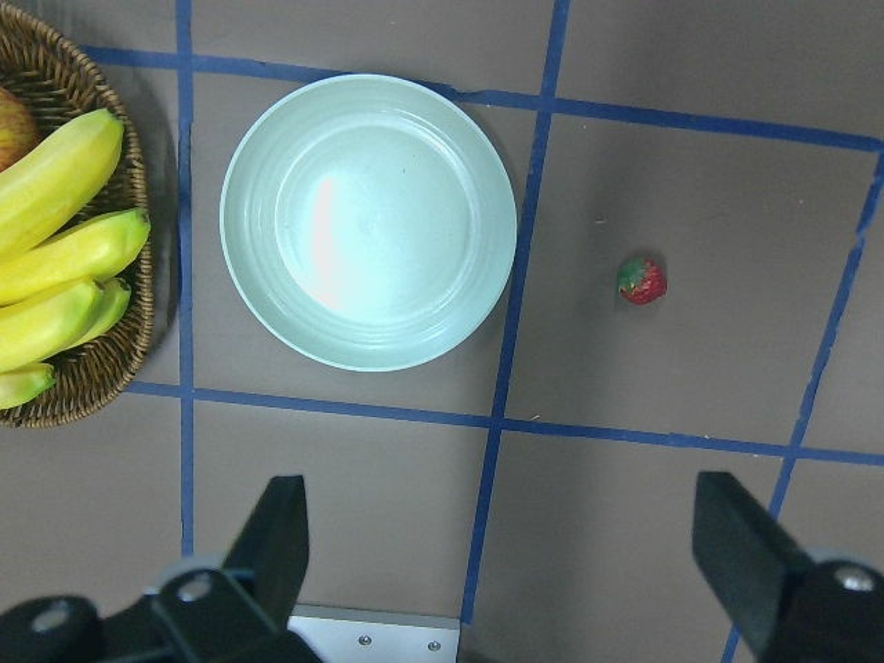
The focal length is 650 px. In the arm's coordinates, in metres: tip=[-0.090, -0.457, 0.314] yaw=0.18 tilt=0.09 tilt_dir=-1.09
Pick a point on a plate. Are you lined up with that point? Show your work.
Plate: at (369, 206)
Going straight down, the gripper lands at: (466, 258)
Gap right in the picture ≈ -0.065 m
Gap up in the picture ≈ 0.037 m
Picture right, in the arm's axes = (cos(yaw), sin(yaw)) = (cos(0.18), sin(0.18)) = (0.984, 0.179)
Picture up, in the arm's axes = (-sin(yaw), cos(yaw)) = (-0.179, 0.984)
Move = gap right * picture right + gap up * picture up = -0.065 * (0.984, 0.179) + 0.037 * (-0.179, 0.984) = (-0.071, 0.025) m
Target = tip + move = (-0.090, -0.457) + (-0.071, 0.025) = (-0.161, -0.432) m
Distance to move = sqrt((-0.071)^2 + 0.025^2) = 0.075 m
Lined up (within 0.02 m)? 0.075 >= 0.02, so no
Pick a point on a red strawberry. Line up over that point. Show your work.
Red strawberry: at (640, 276)
Going straight down, the gripper lands at: (466, 258)
Gap right in the picture ≈ 0.118 m
Gap up in the picture ≈ -0.012 m
Picture right, in the arm's axes = (cos(yaw), sin(yaw)) = (cos(0.18), sin(0.18)) = (0.984, 0.179)
Picture up, in the arm's axes = (-sin(yaw), cos(yaw)) = (-0.179, 0.984)
Move = gap right * picture right + gap up * picture up = 0.118 * (0.984, 0.179) + (-0.012) * (-0.179, 0.984) = (0.118, 0.009) m
Target = tip + move = (-0.090, -0.457) + (0.118, 0.009) = (0.028, -0.448) m
Distance to move = sqrt(0.118^2 + 0.009^2) = 0.118 m
Lined up to begin with (within 0.02 m)? 0.118 >= 0.02, so no
